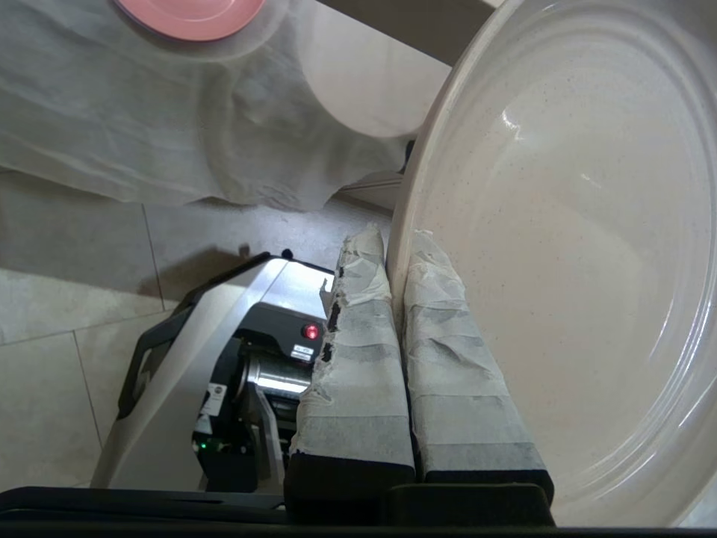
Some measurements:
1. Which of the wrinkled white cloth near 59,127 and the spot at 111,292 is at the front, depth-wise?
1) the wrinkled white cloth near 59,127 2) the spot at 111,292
1) the wrinkled white cloth near 59,127
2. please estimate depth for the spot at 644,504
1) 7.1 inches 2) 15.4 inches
1) 7.1 inches
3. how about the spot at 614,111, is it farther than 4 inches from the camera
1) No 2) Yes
2) Yes
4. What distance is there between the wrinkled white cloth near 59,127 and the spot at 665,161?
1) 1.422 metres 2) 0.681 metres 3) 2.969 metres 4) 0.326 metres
2) 0.681 metres
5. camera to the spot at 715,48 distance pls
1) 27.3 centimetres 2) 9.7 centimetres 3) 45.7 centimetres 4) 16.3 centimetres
4) 16.3 centimetres
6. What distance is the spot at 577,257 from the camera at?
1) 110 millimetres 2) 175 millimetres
2) 175 millimetres
